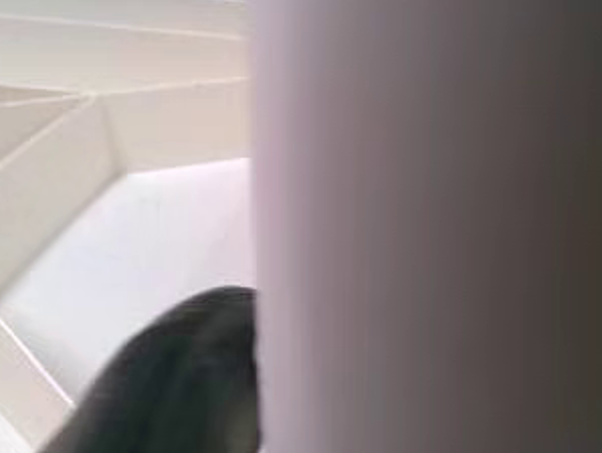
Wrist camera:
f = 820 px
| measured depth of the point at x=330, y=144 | 2.3 in. |
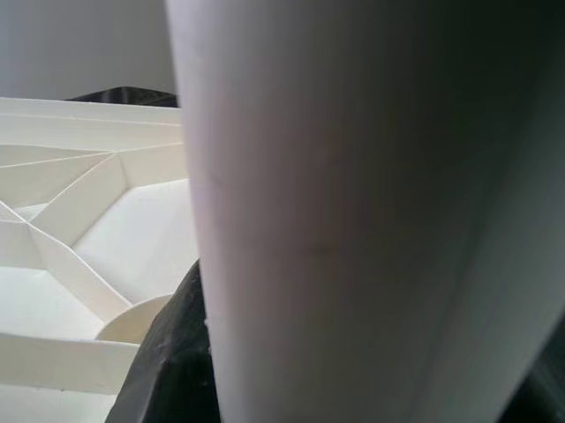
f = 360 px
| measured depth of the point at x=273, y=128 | 2.1 in. |
